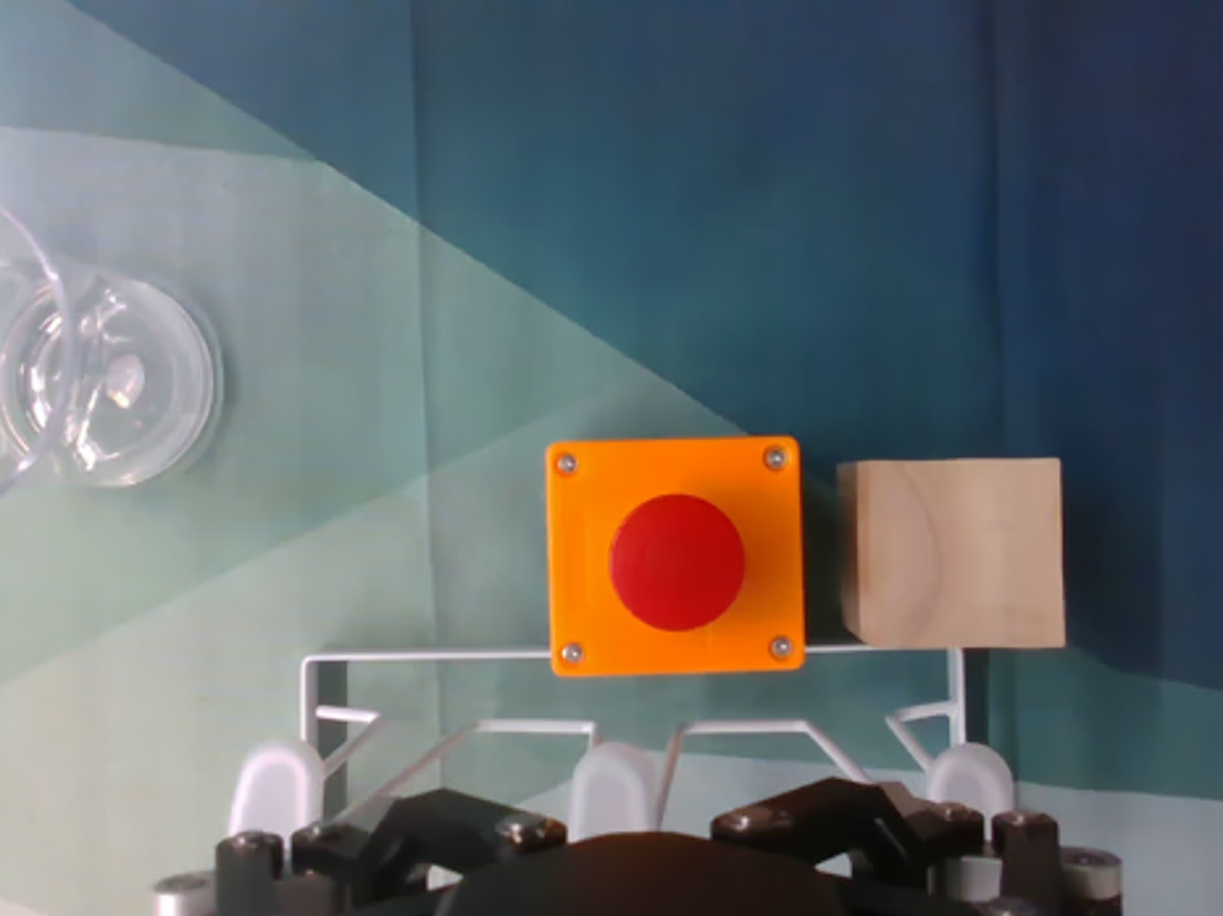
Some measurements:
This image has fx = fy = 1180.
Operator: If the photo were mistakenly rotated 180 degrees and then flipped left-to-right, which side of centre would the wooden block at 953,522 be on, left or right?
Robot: Right
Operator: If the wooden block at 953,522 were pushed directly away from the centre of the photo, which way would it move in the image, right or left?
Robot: Right
